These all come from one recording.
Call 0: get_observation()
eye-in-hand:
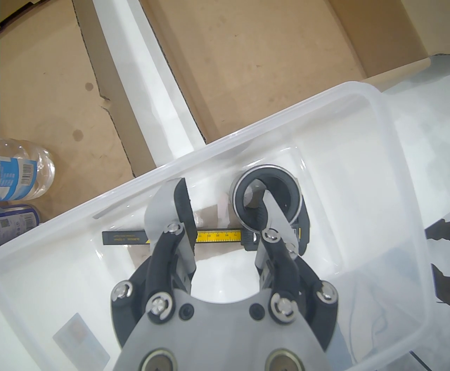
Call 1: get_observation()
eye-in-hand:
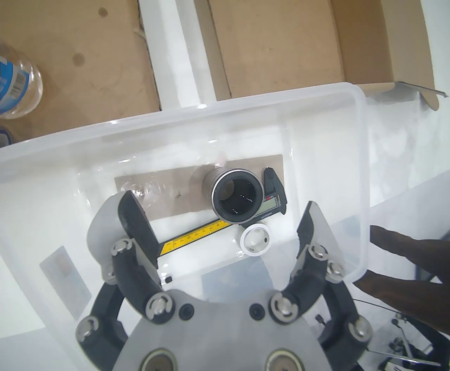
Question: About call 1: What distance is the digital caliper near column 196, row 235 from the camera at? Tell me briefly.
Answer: 8.6 inches, roughly.

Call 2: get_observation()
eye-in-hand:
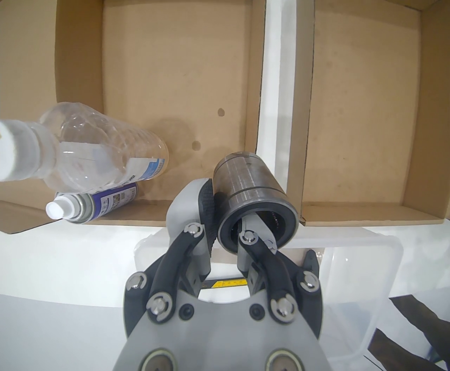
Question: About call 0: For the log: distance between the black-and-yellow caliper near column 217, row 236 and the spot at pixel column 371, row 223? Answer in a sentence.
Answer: I'd say 7.4 inches.

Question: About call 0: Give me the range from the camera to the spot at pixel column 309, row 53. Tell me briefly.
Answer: Maybe 7.2 inches.

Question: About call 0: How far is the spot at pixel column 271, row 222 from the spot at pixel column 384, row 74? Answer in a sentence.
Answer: The distance is about 6.1 inches.

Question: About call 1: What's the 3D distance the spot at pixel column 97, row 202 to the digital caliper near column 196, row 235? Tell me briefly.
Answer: approx 4.9 inches

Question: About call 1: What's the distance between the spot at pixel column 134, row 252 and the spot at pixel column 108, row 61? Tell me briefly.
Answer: ~8.1 inches

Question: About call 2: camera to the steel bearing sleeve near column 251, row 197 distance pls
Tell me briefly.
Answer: 4.4 inches, roughly.

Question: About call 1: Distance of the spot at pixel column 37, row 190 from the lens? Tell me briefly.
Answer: Approximately 6.8 inches.

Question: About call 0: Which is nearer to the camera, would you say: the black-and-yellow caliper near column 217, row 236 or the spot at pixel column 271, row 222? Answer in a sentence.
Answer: The nearer one is the spot at pixel column 271, row 222.

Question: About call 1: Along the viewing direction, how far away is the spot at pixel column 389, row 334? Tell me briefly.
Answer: Looks like 63.6 inches.

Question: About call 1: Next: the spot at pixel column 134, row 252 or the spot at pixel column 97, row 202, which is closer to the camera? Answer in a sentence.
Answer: That would be the spot at pixel column 134, row 252.

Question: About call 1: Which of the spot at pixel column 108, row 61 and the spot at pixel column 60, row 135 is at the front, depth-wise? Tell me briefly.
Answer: The spot at pixel column 60, row 135.

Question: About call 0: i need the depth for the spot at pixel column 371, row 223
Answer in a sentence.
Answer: It's 7.8 inches away.

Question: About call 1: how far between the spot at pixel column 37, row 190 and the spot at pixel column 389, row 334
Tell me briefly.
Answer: About 118.0 inches apart.

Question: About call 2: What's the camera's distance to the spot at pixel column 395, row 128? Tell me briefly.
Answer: 9.3 inches or so.

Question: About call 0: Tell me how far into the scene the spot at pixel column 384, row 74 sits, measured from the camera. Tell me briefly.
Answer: 4.8 inches or so.

